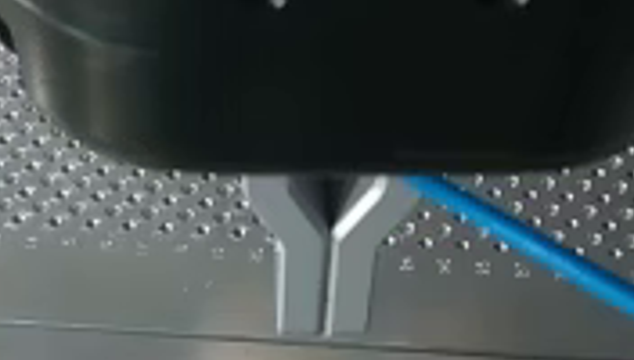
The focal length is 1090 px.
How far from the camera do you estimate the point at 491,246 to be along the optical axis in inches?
23.29

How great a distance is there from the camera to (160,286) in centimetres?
55.6

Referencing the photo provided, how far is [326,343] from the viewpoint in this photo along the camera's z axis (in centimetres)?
53.6

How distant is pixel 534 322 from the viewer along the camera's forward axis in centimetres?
55.8

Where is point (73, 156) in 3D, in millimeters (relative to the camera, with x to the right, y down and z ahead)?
(-138, -14, 618)

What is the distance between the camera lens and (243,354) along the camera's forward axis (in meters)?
0.530

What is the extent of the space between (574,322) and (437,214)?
9.5 centimetres

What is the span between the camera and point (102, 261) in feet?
1.854

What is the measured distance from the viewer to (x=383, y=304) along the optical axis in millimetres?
559

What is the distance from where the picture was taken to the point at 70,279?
554mm

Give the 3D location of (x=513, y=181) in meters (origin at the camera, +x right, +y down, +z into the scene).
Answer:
(0.110, 0.001, 0.625)

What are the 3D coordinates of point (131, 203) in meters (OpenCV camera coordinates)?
(-0.102, 0.013, 0.597)

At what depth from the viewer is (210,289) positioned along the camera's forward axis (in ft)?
1.825
